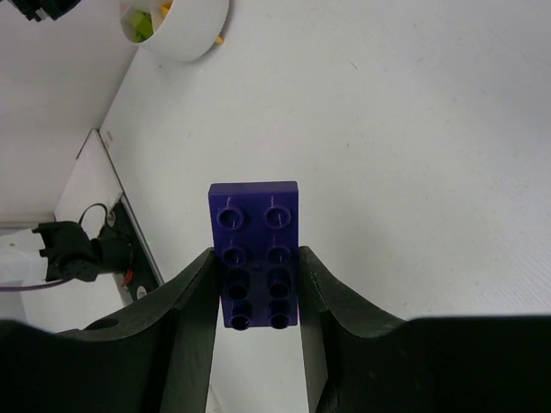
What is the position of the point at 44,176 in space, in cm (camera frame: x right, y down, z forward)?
(-51.0, -6.7, 77.6)

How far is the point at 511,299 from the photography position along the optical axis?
0.27 metres

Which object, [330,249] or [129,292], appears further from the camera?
[129,292]

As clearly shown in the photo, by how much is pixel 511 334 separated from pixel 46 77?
0.76 meters

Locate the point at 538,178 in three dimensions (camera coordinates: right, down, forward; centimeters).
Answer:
(19.7, -2.1, 26.5)

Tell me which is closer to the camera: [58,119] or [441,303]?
[441,303]

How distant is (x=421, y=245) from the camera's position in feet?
1.04

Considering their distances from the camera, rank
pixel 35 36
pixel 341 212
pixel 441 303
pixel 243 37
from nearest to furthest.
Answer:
pixel 441 303, pixel 341 212, pixel 243 37, pixel 35 36

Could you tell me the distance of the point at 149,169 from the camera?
0.60 meters

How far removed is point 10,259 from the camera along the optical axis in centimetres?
46.9

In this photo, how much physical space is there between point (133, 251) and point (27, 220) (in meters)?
0.42

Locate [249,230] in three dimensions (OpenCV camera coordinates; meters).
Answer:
(-0.010, 0.009, 0.130)

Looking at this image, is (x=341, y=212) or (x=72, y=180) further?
(x=72, y=180)

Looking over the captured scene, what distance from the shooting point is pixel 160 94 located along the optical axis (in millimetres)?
588

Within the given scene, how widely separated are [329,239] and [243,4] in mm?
331

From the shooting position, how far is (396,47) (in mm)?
337

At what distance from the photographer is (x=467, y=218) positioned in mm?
295

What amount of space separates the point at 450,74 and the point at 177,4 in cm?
31.1

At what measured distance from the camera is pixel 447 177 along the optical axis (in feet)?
1.00

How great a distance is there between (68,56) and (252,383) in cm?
60.3

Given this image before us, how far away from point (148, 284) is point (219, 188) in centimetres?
51.1

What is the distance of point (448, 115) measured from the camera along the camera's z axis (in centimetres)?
30.6

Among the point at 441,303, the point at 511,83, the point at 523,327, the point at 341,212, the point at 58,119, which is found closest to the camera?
the point at 523,327
